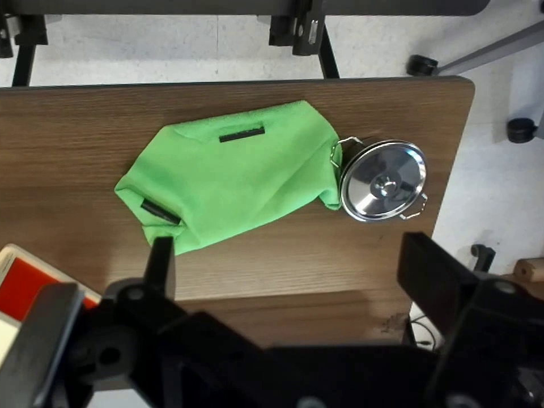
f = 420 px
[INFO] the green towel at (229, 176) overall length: 24.7 cm
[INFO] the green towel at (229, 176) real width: 13.2 cm
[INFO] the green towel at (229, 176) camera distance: 46.2 cm
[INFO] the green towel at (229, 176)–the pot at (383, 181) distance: 16.4 cm
